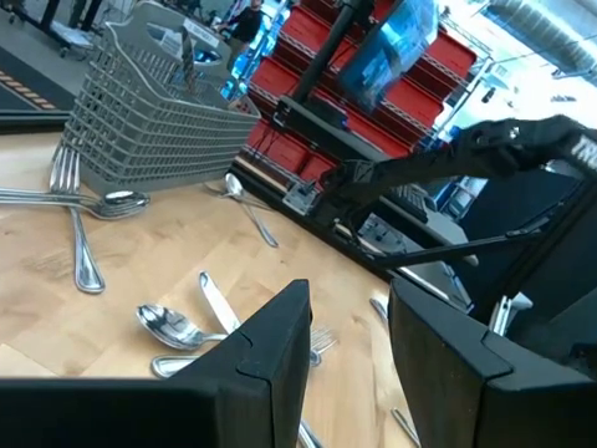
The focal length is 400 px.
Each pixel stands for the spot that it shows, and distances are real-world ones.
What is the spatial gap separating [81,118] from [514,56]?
196.41 inches

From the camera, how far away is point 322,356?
43.4cm

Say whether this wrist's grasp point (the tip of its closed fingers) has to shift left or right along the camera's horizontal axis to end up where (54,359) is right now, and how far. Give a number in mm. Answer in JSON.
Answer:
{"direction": "left", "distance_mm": 171}

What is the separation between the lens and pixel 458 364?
65mm

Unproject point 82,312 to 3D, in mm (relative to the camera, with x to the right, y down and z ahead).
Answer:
(-162, 67, 306)

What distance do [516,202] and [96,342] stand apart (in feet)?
14.405

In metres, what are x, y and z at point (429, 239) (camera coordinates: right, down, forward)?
(0.404, 0.048, 1.226)

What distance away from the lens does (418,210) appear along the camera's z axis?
4.074 ft

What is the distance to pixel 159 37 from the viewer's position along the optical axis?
19.47 inches

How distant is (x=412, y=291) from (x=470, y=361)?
33 millimetres

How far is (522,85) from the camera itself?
4.434 m

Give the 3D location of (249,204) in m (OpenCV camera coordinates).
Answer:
(-0.085, -0.033, 0.710)

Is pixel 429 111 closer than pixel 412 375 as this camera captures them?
No

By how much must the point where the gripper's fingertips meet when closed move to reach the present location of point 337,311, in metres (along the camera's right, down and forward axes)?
(0.040, 0.099, 0.439)

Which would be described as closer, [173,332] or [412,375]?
[412,375]

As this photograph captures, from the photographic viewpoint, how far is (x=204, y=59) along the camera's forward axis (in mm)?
595

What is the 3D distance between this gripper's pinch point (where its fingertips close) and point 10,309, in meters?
0.268

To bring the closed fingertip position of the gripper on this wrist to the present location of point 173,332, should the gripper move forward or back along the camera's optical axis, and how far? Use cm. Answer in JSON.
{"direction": "forward", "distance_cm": 21.4}

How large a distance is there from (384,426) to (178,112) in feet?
1.315

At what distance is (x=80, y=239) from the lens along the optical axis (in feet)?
1.211

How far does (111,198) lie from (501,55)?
4.981m

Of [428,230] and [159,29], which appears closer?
[159,29]

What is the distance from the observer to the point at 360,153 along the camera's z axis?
1.416 m

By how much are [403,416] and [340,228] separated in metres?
0.436

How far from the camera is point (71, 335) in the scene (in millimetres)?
284

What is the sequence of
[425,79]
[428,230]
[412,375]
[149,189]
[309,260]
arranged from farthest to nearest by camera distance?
[425,79]
[428,230]
[309,260]
[149,189]
[412,375]

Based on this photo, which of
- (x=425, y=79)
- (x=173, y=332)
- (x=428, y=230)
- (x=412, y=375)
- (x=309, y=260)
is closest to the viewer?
(x=412, y=375)
